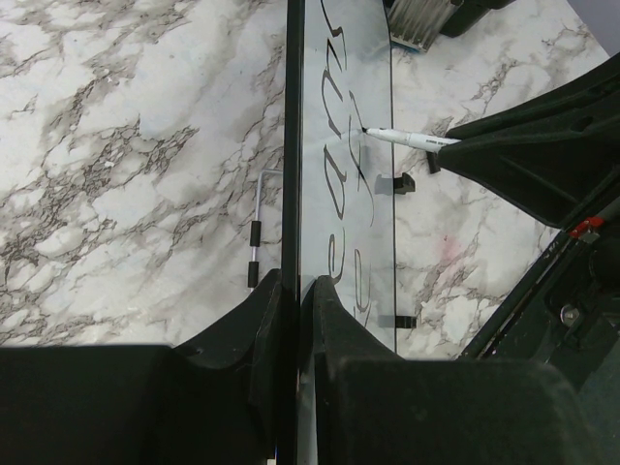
[INFO] measured depth of the spot at column 467, row 186: 466 mm
[INFO] the spot at column 270, row 427 ↔ the spot at column 306, row 313 distance: 35 mm
[INFO] distance camera to the spot at column 476, row 180: 230 mm
[INFO] camera range to the spot at column 270, row 427: 103 mm
[INFO] the spot at column 115, row 295 distance to camera: 348 mm
